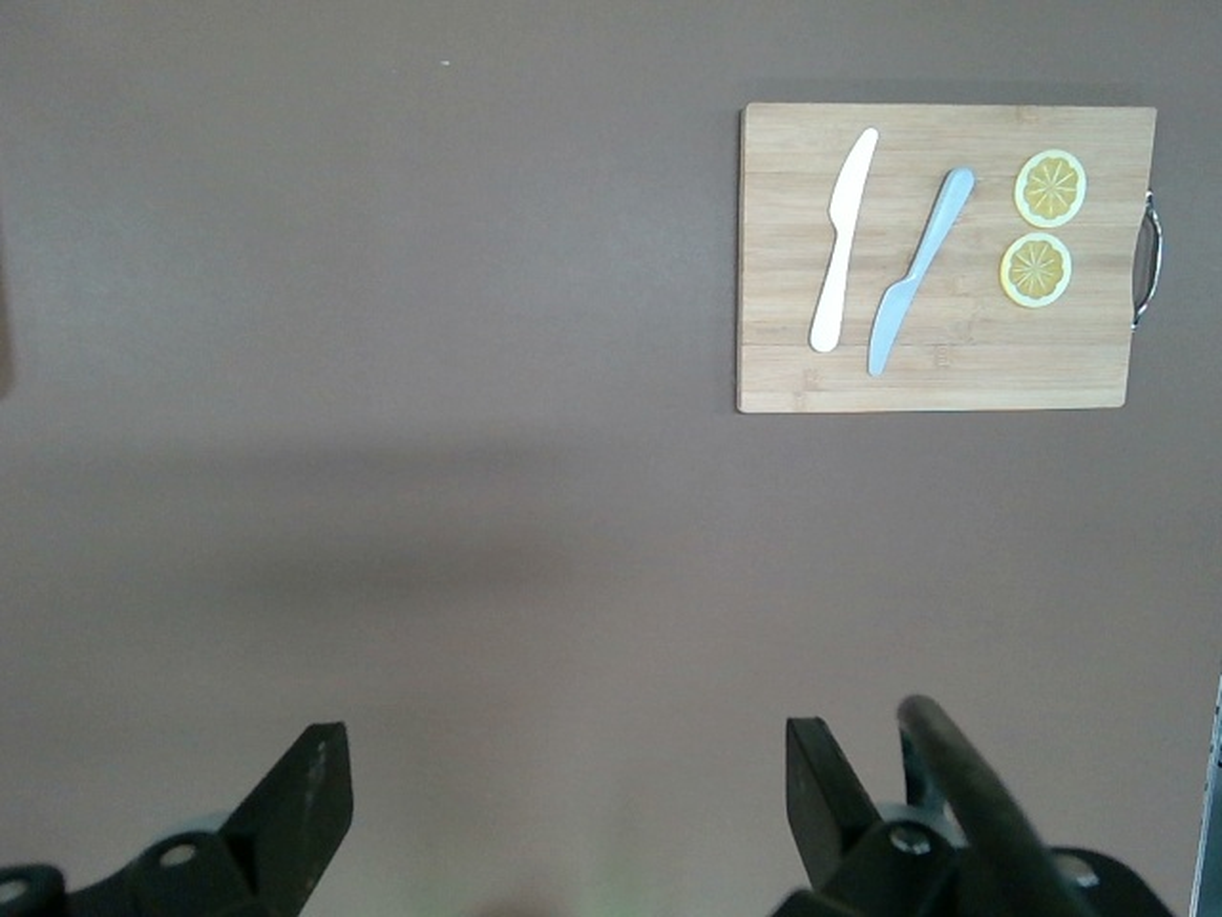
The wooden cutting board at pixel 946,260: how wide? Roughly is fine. 13 in
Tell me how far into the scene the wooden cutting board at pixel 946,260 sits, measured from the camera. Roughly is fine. 23 in
